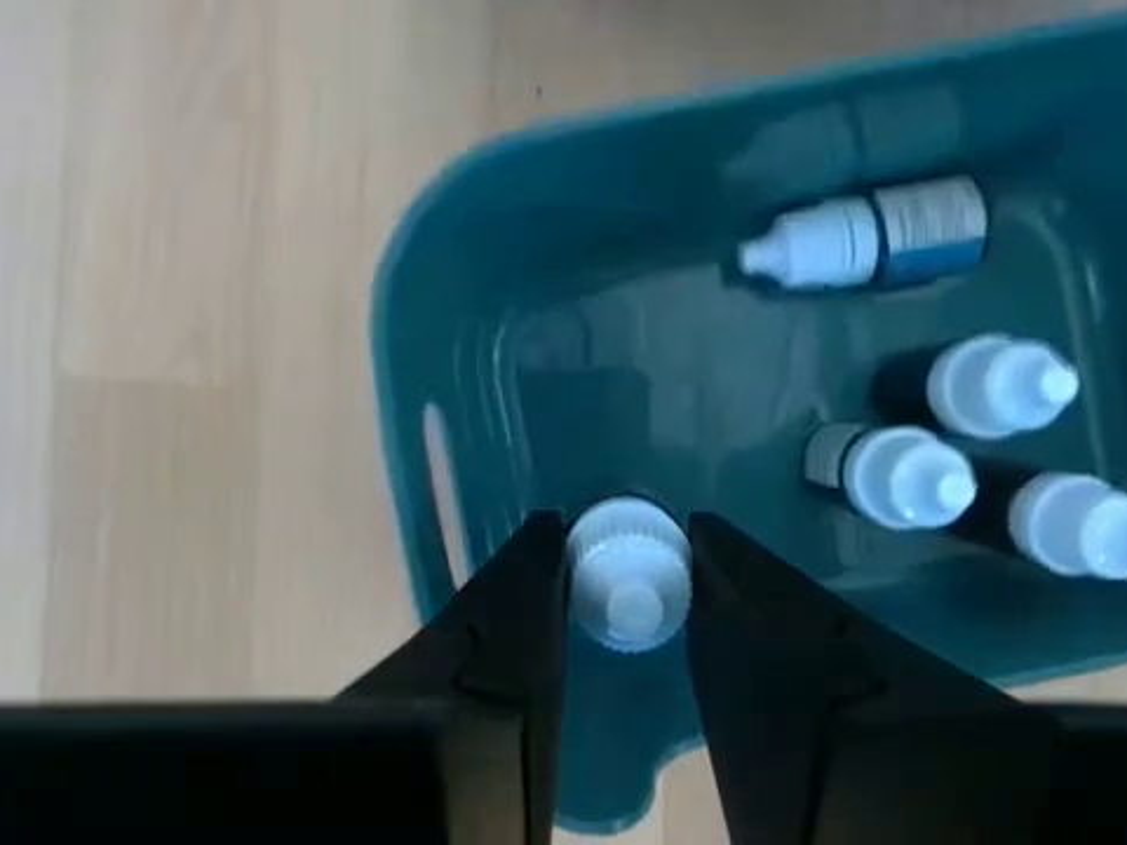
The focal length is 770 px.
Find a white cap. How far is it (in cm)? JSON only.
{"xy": [625, 541], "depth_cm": 9.4}
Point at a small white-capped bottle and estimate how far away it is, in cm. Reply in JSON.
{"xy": [902, 477], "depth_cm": 12.7}
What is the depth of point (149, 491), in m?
0.170
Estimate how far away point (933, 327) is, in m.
0.165
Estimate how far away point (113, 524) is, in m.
0.170
